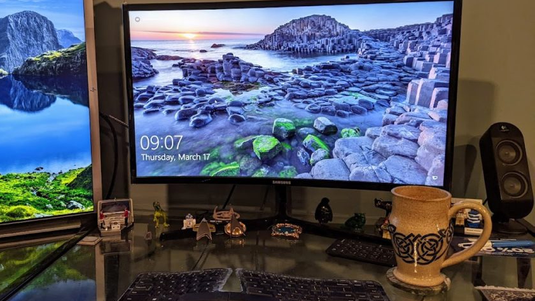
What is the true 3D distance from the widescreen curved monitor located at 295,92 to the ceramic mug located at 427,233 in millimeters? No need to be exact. Roughly 351 mm
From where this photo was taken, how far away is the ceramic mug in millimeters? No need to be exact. Roughly 920 mm
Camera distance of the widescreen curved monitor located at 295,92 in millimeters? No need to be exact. Roughly 1151 mm
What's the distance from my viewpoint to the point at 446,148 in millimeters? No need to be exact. Roughly 1094 mm
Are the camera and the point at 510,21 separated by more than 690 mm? Yes
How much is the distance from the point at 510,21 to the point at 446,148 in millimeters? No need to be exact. Roughly 311 mm
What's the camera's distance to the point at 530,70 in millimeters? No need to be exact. Roughly 1220 mm
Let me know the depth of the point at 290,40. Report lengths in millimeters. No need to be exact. Roughly 1147 mm
